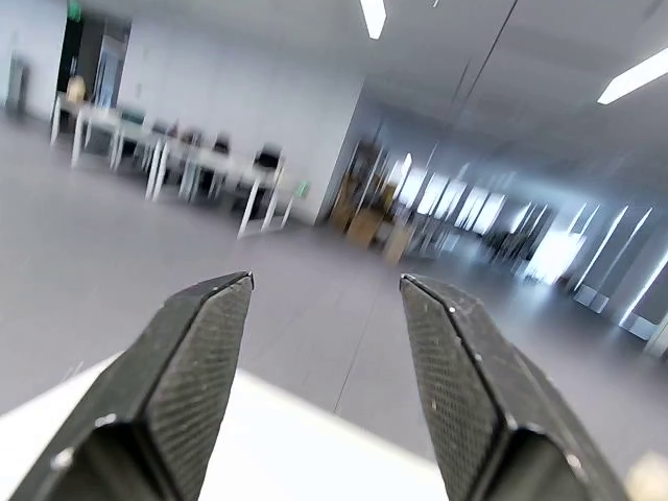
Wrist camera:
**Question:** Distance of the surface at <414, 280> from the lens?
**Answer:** 0.088 metres

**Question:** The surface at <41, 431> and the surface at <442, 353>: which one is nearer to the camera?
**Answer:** the surface at <442, 353>

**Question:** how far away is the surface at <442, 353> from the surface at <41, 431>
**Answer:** 0.450 metres

